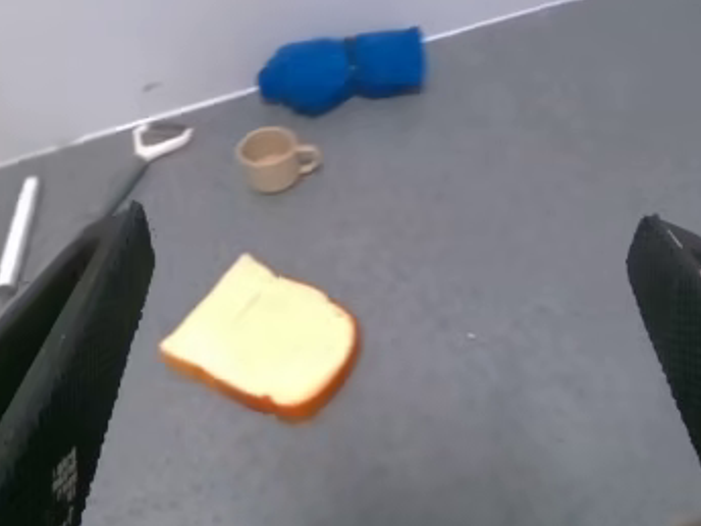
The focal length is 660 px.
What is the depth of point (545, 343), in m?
0.48
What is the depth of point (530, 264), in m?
0.53
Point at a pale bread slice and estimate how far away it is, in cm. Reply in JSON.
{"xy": [265, 339], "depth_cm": 49.3}
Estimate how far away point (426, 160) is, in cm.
62.7
